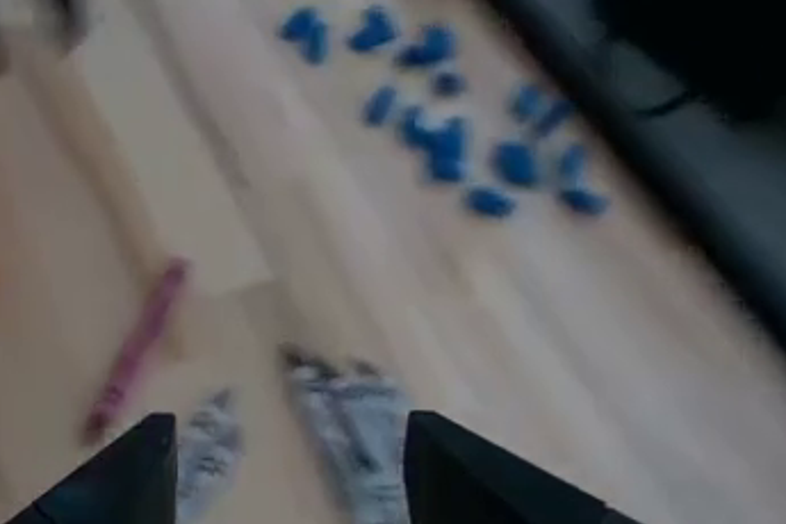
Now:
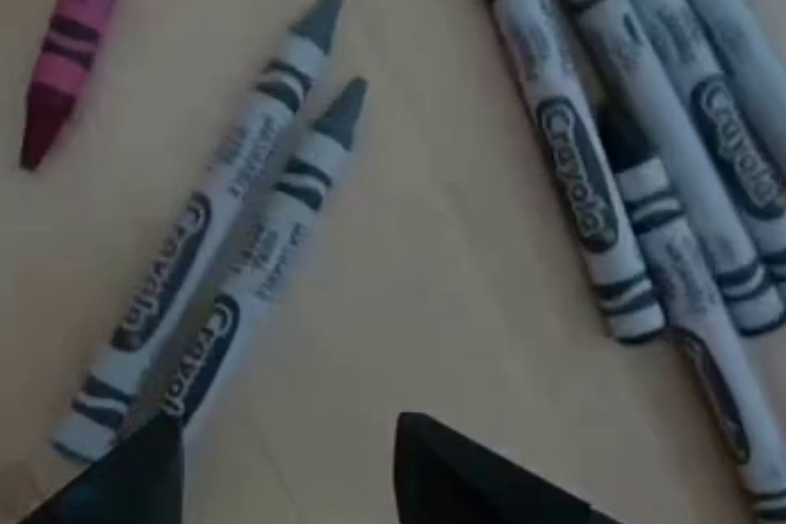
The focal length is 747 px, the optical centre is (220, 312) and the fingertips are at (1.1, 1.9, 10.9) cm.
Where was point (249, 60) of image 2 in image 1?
[189, 412]
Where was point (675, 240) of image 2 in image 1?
[392, 508]
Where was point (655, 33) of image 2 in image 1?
[373, 417]
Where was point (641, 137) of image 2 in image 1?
[374, 462]
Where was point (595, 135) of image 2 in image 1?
[353, 458]
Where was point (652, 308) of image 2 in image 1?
out of view
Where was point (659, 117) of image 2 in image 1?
[379, 452]
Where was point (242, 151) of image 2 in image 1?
[182, 449]
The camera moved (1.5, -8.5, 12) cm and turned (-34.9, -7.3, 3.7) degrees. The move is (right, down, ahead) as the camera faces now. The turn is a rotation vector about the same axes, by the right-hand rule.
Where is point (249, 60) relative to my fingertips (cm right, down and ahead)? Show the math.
Same point in image 1: (189, 412)
Lens distortion: small
With the camera's turn undone = (189, 412) rotated by (34.9, 7.3, -3.7) degrees = (280, -75)
Parallax in y = -75 - 60 = -135 px
Pixels from centre = -75 - 312 = -387 px
Depth = (focal length × move down - pixels from centre × move ahead) / parallax = (747 × (-8.5) - (-387) × 12) / (-135) = (-6349.5 - (-4644)) / (-135) = -1705.5 / (-135) = 12.6 cm
Right of the camera = (x - centre x) × depth / focal length = (249 - 220) × 12.6 / 747 = 0.5 cm
Down from the camera = (y - centre y) × depth / focal length = (60 - 312) × 12.6 / 747 = -4.3 cm
Offset = (right, down, depth) - fingertips = (0.5, -4.3, 12.6) - (1.1, 1.9, 10.9) = (-0.6, -6.2, 1.7) cm
Would closing now pinch that exact spot? no
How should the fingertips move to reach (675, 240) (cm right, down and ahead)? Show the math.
Same point in image 1: (392, 508)
Lens distortion: small
With the camera's turn undone = (392, 508) rotated by (34.9, 7.3, -3.7) degrees = (504, 19)
Parallax in y = 19 - 240 = -221 px
Pixels from centre = 19 - 312 = -293 px
Depth = (focal length × move down - pixels from centre × move ahead) / parallax = (747 × (-8.5) - (-293) × 12) / (-221) = (-6349.5 - (-3516)) / (-221) = -2833.5 / (-221) = 12.8 cm
Right of the camera = (x - centre x) × depth / focal length = (675 - 220) × 12.8 / 747 = 7.8 cm
Down from the camera = (y - centre y) × depth / focal length = (240 - 312) × 12.8 / 747 = -1.2 cm
Offset = (right, down, depth) - fingertips = (7.8, -1.2, 12.8) - (1.1, 1.9, 10.9) = (6.7, -3.1, 1.9) cm
Would closing now pinch that exact spot? no
